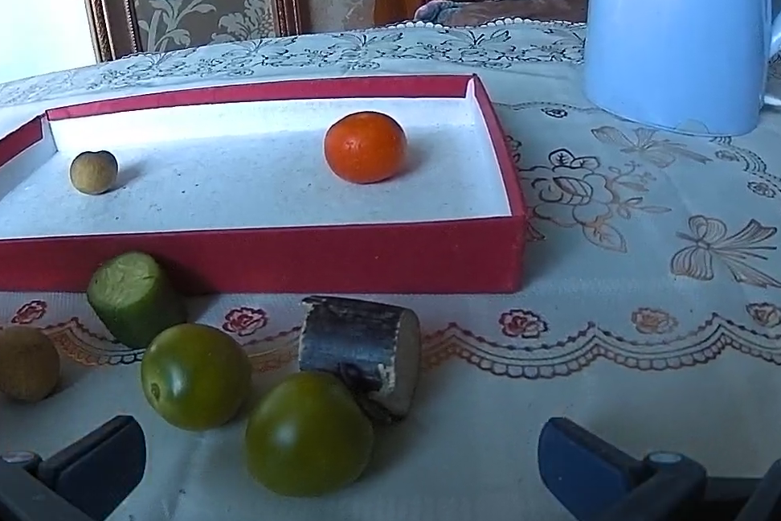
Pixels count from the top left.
In camera coordinates, the tray has a depth of 32.5 centimeters.
The true width of the green fruit @ (308, 439) is 3.3 centimeters.
The scene depth at the small potato @ (93, 170) is 32.7 centimeters.
The distance from the dark cut stick @ (361, 341) to the tray @ (227, 188) is 18.1 centimeters.
Seen from the camera, the dark cut stick lies at a depth of 17.0 centimeters.
From the lens, the green fruit @ (308, 439) is about 14.6 centimeters away.
